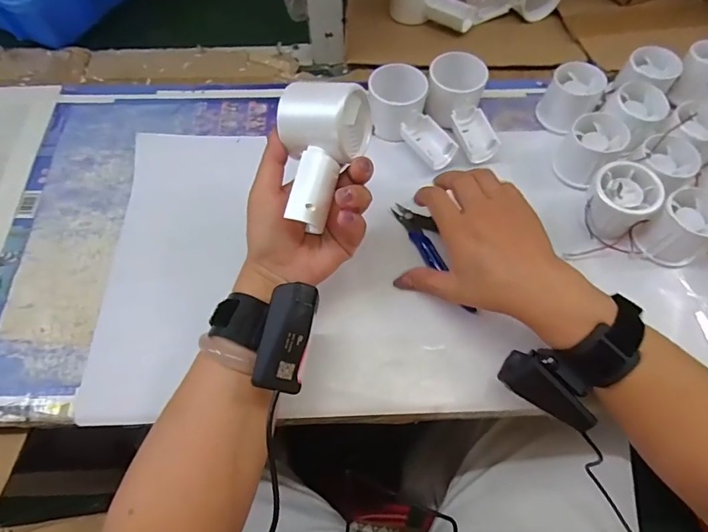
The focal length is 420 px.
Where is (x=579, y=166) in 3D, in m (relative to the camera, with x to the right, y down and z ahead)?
(0.230, -0.102, 0.431)

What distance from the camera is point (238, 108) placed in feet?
1.586

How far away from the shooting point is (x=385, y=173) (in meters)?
0.445

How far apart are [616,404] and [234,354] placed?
273 mm

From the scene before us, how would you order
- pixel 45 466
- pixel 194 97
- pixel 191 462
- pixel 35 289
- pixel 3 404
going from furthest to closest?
1. pixel 45 466
2. pixel 194 97
3. pixel 35 289
4. pixel 3 404
5. pixel 191 462

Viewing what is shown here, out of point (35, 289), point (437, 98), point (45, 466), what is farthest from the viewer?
point (45, 466)

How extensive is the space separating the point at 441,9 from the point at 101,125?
429 mm

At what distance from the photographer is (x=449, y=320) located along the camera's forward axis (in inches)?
14.50

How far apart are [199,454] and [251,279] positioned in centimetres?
12.3

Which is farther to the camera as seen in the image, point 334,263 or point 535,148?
point 535,148

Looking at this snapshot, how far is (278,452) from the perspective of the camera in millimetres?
554

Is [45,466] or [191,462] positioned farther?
[45,466]

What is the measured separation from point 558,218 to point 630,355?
0.184 metres

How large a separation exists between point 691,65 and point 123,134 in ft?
2.030

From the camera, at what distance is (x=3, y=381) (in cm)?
34.9

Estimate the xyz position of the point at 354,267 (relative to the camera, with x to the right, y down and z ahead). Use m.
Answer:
(0.000, 0.001, 0.393)

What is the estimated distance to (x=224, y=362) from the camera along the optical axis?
0.298 m

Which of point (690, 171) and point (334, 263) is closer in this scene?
point (334, 263)

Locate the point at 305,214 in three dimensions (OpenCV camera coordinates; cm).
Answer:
(-3.4, -3.6, 30.0)

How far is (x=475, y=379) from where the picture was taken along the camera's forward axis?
34.9 cm

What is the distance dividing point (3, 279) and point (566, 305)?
484 mm

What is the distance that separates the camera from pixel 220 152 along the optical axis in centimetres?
45.2

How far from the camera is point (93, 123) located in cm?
47.5
